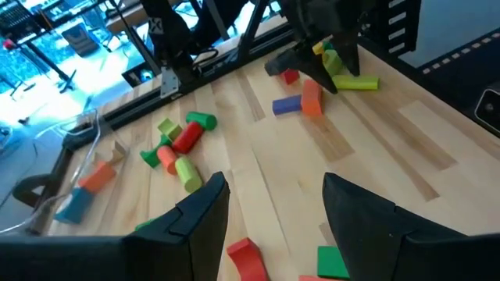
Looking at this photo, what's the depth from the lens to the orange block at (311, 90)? The camera is separated from the orange block at (311, 90) by 0.420m.
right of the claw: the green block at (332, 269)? yep
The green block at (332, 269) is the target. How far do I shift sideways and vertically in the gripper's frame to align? To center the green block at (332, 269) on the tool axis, the gripper moves 0.070m to the right and 0.151m down.
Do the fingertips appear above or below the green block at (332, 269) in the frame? The fingertips appear above the green block at (332, 269) in the frame.
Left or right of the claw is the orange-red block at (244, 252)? In this image, the orange-red block at (244, 252) sits on the gripper's left.
